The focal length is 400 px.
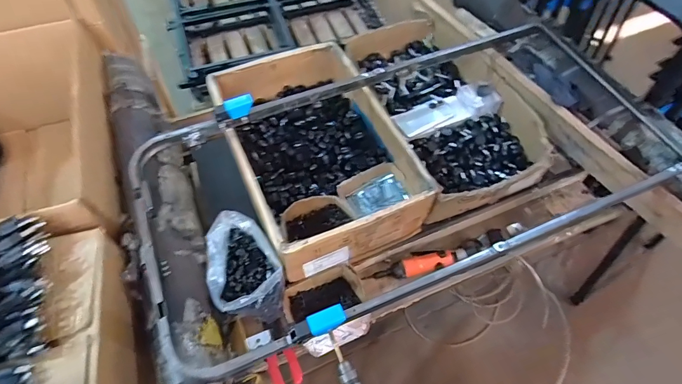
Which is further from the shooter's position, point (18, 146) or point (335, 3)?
point (335, 3)

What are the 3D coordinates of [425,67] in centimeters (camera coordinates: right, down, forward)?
(25.4, -37.3, 119.0)

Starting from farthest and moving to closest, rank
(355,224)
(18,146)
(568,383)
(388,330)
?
(568,383) > (388,330) > (18,146) > (355,224)

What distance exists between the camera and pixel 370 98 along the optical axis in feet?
3.132

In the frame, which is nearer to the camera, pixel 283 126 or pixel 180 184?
pixel 180 184

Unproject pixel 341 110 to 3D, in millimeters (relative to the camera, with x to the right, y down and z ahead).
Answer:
(1, -220, 1081)

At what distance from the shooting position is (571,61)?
3.259 ft

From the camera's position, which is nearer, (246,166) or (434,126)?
(246,166)

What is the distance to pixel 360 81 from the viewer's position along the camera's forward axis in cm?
94.2

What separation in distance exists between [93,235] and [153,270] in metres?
0.128

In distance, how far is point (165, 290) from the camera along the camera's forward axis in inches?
25.79

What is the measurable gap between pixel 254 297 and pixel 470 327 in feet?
3.355

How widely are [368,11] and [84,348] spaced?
2.178 m

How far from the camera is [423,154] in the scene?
1.002 meters

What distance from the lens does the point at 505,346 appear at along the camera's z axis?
131.8cm

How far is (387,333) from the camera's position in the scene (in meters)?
1.473

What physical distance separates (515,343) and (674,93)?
2.771ft

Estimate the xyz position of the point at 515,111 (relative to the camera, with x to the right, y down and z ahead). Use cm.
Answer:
(45.2, -20.7, 102.7)

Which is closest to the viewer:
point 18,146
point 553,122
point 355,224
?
point 355,224

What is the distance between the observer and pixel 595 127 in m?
0.943

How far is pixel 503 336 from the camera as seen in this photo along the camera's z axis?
1.330m

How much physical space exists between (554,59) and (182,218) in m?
0.975

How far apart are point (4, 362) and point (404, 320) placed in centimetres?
120.2
